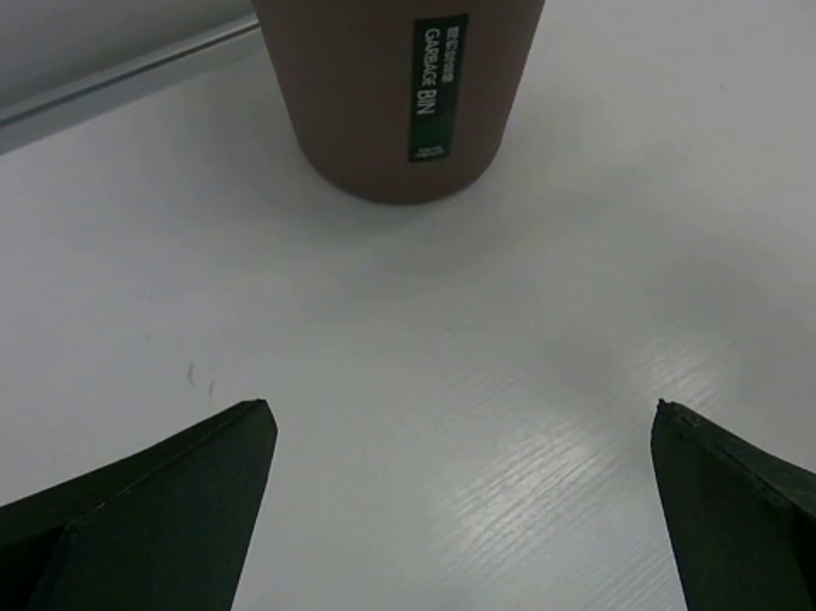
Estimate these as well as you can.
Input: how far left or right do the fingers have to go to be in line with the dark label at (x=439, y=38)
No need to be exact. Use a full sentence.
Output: Seen from the wrist camera, the dark label at (x=439, y=38) is offset from the fingertips by 14 mm to the left.
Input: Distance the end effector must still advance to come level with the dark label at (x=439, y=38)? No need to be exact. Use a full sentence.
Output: The approach-axis offset between the TCP and the dark label at (x=439, y=38) is 244 mm.
